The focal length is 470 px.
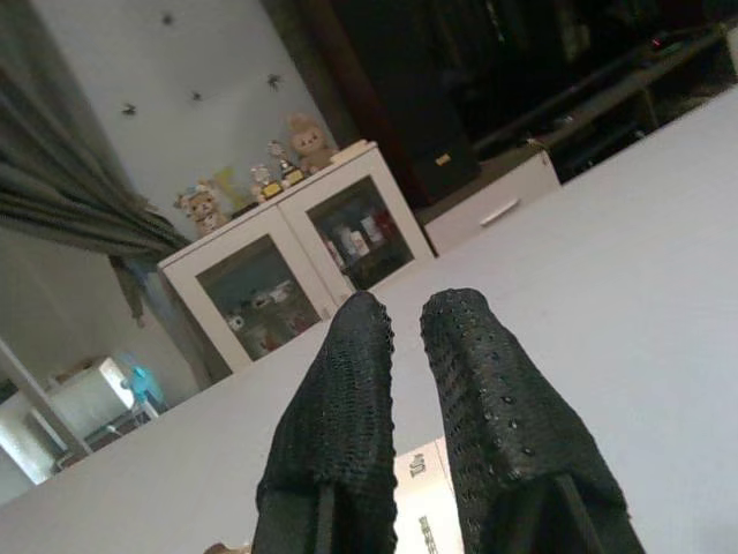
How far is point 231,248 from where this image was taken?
3.795ft

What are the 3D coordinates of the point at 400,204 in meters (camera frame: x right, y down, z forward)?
(0.072, -0.194, 1.267)

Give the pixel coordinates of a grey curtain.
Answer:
[57, 173]

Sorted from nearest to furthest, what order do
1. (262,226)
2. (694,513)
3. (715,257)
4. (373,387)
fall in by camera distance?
(373,387) → (694,513) → (715,257) → (262,226)

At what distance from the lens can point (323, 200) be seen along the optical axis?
3.978 feet

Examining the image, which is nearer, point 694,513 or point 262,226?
point 694,513

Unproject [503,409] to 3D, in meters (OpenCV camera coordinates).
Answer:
(0.018, 0.018, 0.063)

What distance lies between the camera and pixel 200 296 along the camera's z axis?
114.1cm

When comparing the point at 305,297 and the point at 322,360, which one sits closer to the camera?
the point at 322,360

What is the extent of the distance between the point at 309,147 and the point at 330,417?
4.566 feet

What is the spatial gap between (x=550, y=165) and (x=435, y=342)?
1373mm

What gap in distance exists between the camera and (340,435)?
6.2 centimetres

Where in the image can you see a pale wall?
[149,81]

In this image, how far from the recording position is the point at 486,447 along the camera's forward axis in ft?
0.200

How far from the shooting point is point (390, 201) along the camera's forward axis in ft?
4.134

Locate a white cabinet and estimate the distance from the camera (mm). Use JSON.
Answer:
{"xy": [287, 266], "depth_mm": 1215}

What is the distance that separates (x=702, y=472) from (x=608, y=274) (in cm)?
20.1

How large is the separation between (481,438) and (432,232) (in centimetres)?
125.1

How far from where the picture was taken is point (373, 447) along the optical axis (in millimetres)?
61

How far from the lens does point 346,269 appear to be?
4.214 feet
